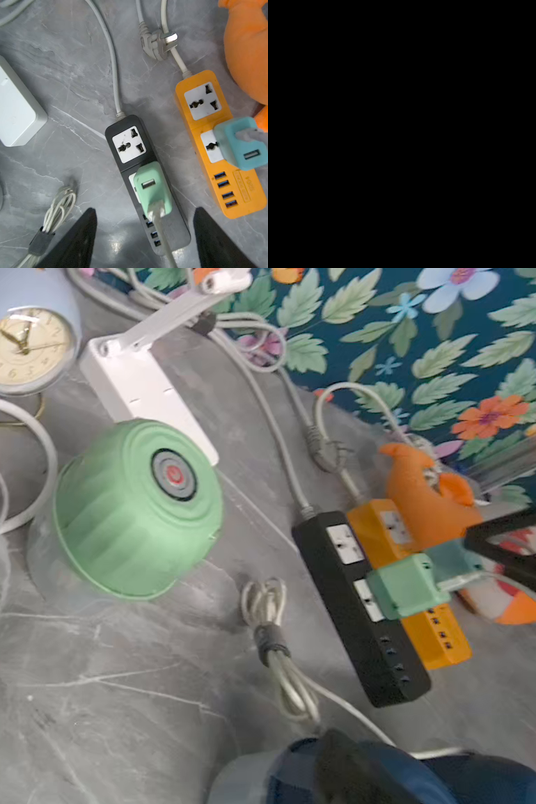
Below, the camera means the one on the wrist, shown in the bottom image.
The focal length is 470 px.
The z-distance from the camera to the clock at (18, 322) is 24.6 centimeters.
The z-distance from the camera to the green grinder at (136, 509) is 21.8 centimeters.
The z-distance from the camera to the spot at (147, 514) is 22.0 centimeters.
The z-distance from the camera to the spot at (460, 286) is 61.3 centimeters.
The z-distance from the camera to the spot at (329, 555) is 47.3 centimeters.
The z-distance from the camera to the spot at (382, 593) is 47.3 centimeters.
